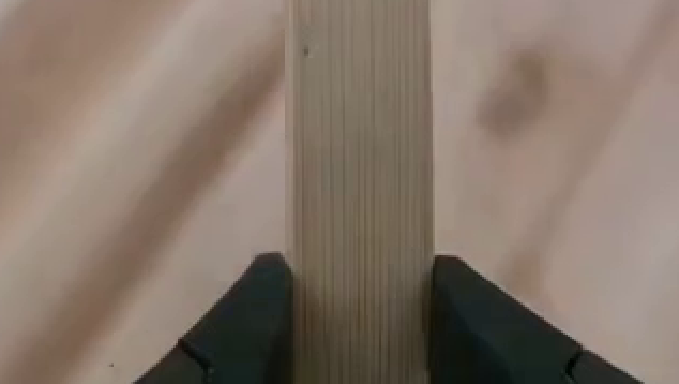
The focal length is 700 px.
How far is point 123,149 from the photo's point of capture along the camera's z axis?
209 mm

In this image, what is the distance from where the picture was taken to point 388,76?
0.096 metres

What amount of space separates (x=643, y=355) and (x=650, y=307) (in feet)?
0.048

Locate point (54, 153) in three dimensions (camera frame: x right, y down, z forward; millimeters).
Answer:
(-87, -12, 205)

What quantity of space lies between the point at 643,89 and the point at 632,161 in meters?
0.025

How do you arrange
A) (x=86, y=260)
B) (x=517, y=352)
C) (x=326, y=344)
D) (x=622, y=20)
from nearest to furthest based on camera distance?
(x=517, y=352) < (x=326, y=344) < (x=86, y=260) < (x=622, y=20)

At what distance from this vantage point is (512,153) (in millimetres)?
225

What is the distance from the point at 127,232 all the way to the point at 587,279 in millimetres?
142

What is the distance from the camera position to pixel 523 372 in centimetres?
7.0

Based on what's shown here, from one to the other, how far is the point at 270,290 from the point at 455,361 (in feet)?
0.080

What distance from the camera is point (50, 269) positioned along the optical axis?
0.200 m

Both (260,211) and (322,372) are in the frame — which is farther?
(260,211)

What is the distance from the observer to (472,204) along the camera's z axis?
22.0 centimetres

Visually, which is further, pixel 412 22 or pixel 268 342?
pixel 412 22

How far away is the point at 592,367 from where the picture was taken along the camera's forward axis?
0.072 m

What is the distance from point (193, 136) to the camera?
21.2 centimetres

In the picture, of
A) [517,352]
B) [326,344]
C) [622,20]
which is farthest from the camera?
[622,20]

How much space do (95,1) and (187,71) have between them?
0.038 metres

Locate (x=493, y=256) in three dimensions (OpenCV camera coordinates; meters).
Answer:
(0.047, 0.020, 0.219)

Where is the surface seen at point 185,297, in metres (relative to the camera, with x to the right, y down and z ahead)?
(-0.046, 0.031, 0.204)

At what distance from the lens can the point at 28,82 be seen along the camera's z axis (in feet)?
0.681

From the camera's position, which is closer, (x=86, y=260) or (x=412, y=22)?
(x=412, y=22)

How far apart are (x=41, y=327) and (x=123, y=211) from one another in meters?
0.041
